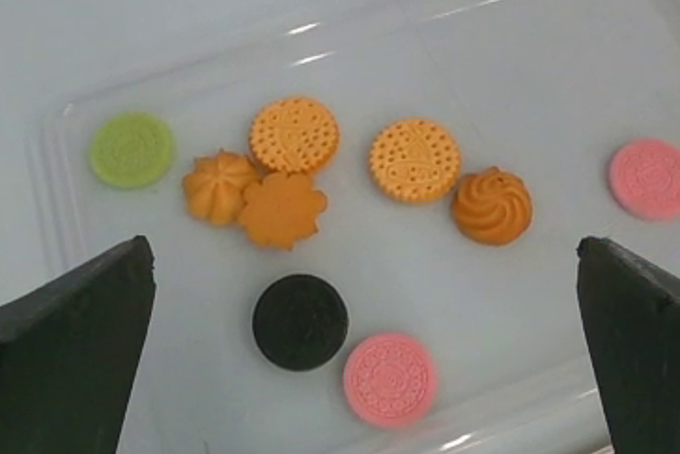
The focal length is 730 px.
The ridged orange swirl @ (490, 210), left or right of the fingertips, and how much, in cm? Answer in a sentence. The left-right offset of the ridged orange swirl @ (490, 210) with respect to the end effector is 6.3 centimeters to the right.
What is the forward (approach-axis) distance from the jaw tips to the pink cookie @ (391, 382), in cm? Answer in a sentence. Looking down the gripper's axis, the fingertips are behind the pink cookie @ (391, 382) by 6.1 centimeters.
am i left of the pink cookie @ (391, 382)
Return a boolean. True
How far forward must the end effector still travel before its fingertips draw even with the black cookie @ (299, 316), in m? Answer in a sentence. The approach-axis offset between the TCP and the black cookie @ (299, 316) is 0.089 meters.
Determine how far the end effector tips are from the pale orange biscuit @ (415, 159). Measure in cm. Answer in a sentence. The distance separating the pale orange biscuit @ (415, 159) from the fingertips is 23.8 centimeters.
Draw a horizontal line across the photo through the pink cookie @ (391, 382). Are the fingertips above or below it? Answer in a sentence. In the photo, the fingertips are above the pink cookie @ (391, 382).
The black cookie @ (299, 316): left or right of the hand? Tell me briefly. Measured against the claw, the black cookie @ (299, 316) lies left.
